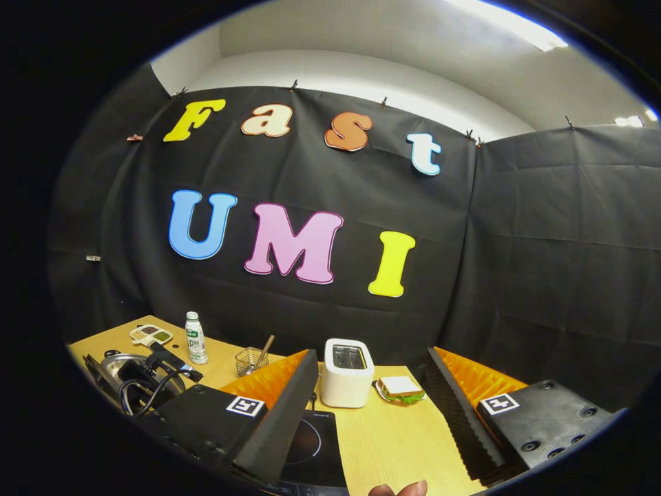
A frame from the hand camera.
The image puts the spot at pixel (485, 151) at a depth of 100.2 centimeters.
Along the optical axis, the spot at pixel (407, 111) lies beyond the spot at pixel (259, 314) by 17.4 centimeters.
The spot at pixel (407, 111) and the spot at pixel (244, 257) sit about 130.9 centimeters from each other.
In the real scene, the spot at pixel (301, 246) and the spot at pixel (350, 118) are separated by 83.1 centimeters, point to point.
